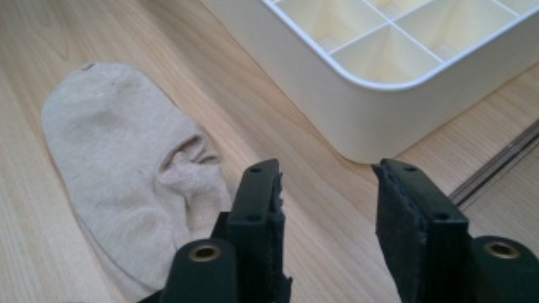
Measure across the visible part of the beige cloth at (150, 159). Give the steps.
Real size ≈ 8.5 cm
Edge pixels: (73, 206), (199, 131)
Size in pixels = sqrt((199 - 73)^2 + (206 - 131)^2) = 147 px
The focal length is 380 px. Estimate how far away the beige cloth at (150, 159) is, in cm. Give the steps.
Distance from the camera = focal length * real size / size in pixels = 380 * 8.5 / 147 = 22.0 cm
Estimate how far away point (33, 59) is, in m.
0.286
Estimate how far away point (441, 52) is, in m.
0.268
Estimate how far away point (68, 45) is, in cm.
29.3
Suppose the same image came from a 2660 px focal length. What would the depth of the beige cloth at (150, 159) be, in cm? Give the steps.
Distance from the camera = focal length * real size / size in pixels = 2660 * 8.5 / 147 = 153.8 cm
